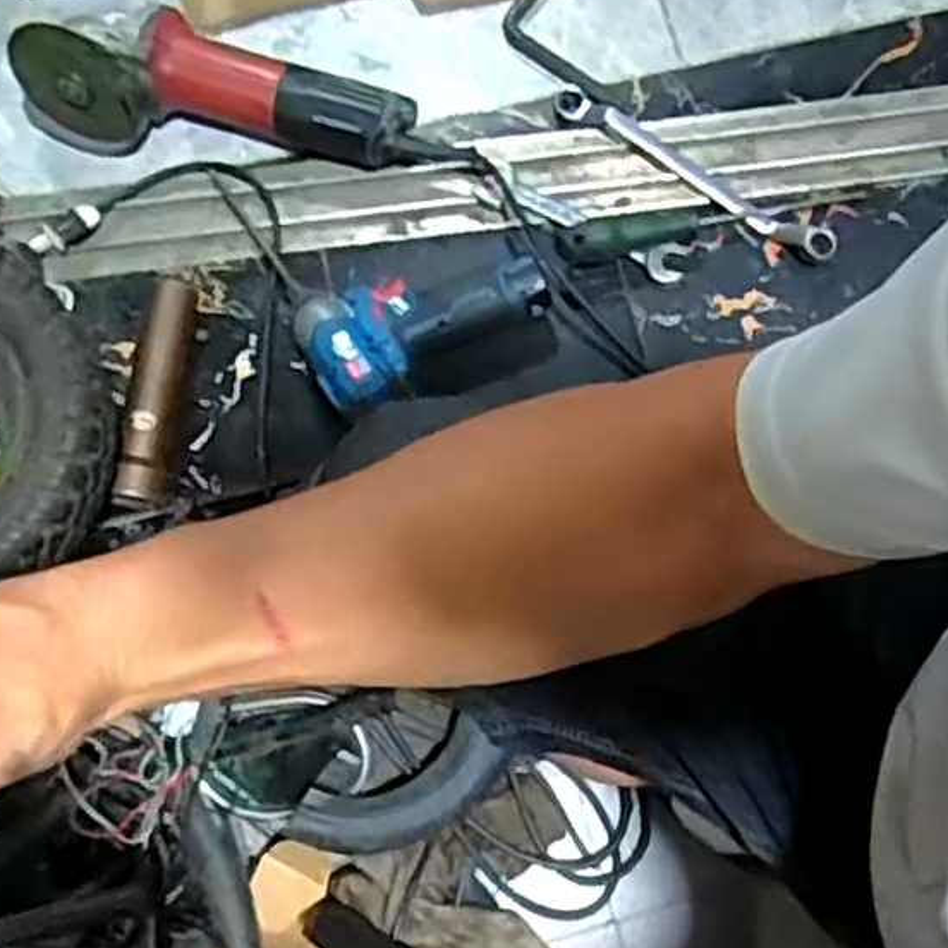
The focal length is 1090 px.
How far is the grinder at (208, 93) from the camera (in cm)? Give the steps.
Opposite edges: (15, 82), (415, 102)
Real size across the line of sight ~ 30.9 cm
Size in the image = sqrt((415 - 15)**2 + (102 - 82)**2) = 400 px
Depth = focal length * real size / size in the image = 1090 * 30.9 / 400 = 84.2 cm
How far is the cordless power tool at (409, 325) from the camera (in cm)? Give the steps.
Opposite edges: (308, 369), (533, 260)
Real size across the line of sight ~ 19.0 cm
Size in the image = sqrt((533 - 308)**2 + (369 - 260)**2) = 250 px
Depth = focal length * real size / size in the image = 1090 * 19.0 / 250 = 82.8 cm
